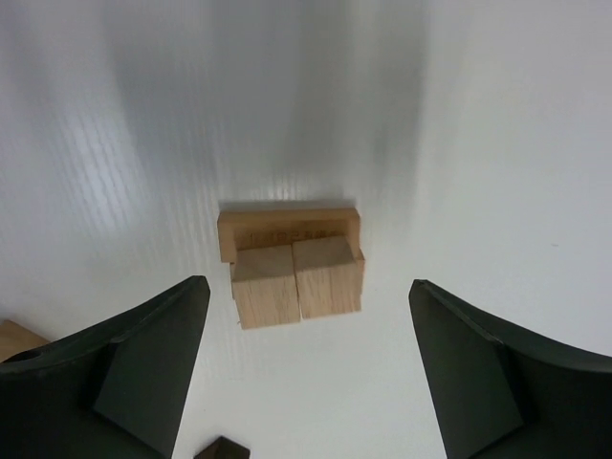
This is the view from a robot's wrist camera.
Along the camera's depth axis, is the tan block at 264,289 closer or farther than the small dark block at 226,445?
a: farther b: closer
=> b
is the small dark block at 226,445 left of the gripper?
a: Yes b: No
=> a
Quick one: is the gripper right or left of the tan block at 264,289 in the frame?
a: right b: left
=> a
